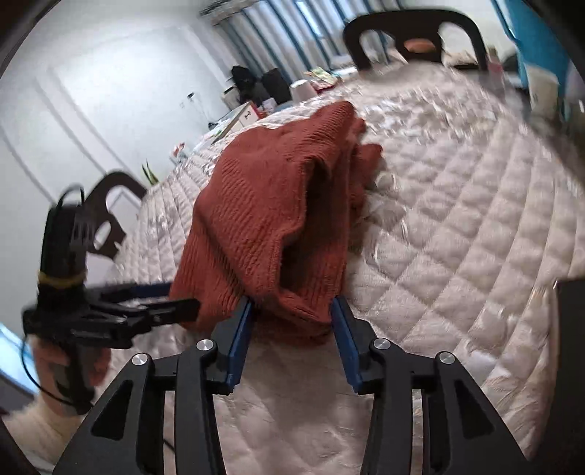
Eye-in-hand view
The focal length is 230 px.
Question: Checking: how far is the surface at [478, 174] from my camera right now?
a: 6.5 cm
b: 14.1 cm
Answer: b

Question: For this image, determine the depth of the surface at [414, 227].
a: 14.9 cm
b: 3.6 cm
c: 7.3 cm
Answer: a

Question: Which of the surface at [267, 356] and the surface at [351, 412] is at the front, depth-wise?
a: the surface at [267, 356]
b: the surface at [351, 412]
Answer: b

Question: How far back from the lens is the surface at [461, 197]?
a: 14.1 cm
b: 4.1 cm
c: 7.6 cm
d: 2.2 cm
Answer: a

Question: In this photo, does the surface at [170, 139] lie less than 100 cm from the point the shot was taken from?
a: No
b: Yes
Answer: a

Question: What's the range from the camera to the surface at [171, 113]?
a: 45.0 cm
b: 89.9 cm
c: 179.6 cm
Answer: c

